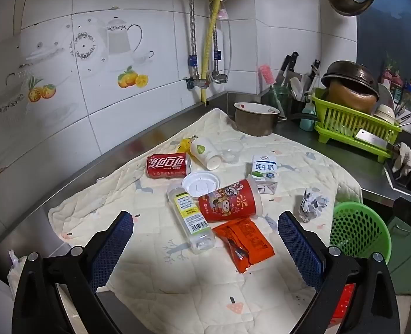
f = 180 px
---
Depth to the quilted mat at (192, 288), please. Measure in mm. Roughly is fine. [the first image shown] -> ~250 mm
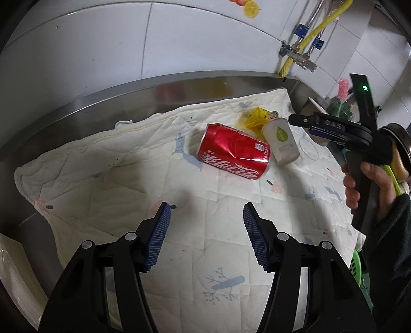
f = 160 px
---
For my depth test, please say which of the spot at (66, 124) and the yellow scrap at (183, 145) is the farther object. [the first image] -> the yellow scrap at (183, 145)
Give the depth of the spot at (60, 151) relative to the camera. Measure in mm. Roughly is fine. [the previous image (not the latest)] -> ~296 mm
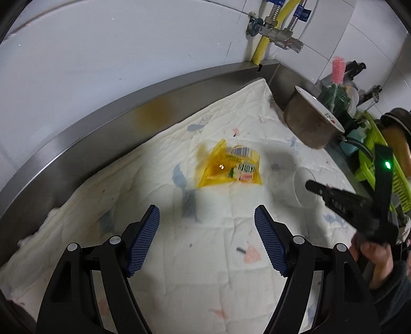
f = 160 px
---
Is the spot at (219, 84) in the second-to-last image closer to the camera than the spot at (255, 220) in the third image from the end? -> yes
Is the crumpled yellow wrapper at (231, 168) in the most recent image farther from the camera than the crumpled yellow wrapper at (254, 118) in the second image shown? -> no
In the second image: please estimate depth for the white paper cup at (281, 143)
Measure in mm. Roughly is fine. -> ~284 mm
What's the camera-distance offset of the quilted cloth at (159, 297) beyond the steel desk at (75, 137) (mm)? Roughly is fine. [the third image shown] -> ~33 mm
